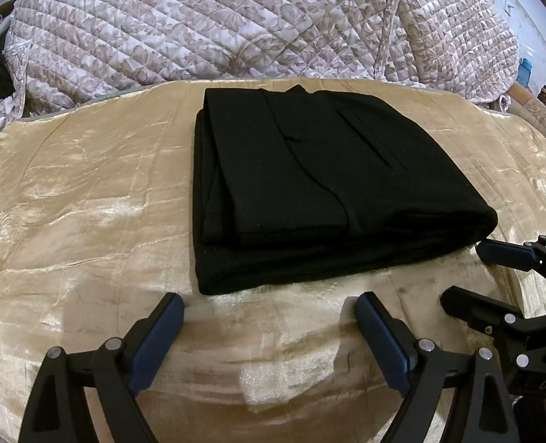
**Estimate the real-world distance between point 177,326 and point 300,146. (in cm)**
13.1 centimeters

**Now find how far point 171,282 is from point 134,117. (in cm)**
24.6 centimeters

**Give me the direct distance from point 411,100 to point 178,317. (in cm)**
42.1 centimeters

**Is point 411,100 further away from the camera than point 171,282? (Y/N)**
Y

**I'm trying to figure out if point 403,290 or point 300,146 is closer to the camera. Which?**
point 403,290

